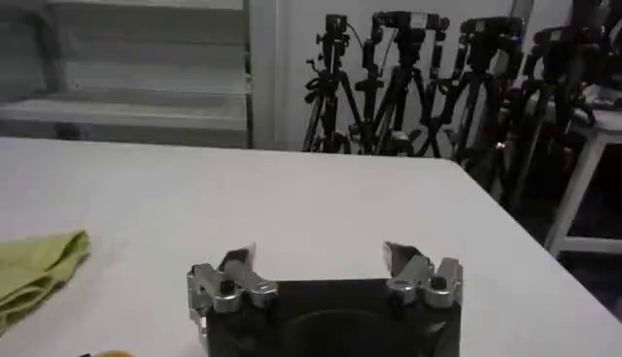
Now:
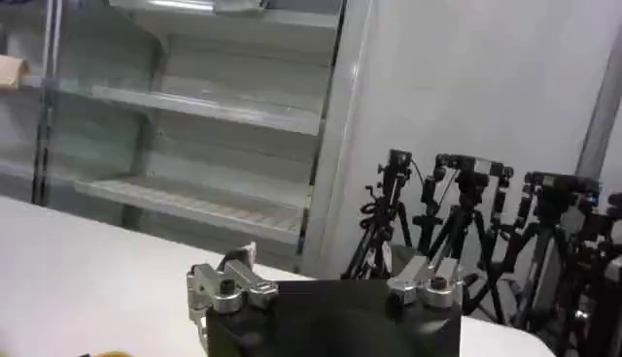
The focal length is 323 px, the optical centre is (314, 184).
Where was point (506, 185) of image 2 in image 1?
[443, 38]
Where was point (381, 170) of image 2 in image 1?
[319, 40]
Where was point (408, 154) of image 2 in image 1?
[344, 18]
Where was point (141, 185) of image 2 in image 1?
[68, 100]
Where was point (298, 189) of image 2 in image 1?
[238, 76]
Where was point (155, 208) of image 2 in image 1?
[90, 121]
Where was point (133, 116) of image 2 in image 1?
[20, 17]
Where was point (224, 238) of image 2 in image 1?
[175, 140]
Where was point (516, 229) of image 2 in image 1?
[453, 82]
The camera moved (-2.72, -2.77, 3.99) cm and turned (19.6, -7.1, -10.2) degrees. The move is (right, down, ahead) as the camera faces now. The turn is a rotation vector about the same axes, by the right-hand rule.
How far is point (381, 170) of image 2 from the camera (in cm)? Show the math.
In image 1: (319, 40)
Lens distortion: small
Without the rotation = (319, 40) rotated by (-19.6, 7.1, 10.2) degrees = (372, 164)
Parallax in x = 372 − 381 = -9 px, too small to triangulate
Estimated depth ≈ 118.3 cm
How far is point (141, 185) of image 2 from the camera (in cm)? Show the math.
In image 1: (68, 100)
Lens distortion: small
Without the rotation = (68, 100) rotated by (-19.6, 7.1, 10.2) degrees = (142, 180)
Parallax in y = 180 − 185 = -5 px, too small to triangulate
Estimated depth ≈ 131.9 cm
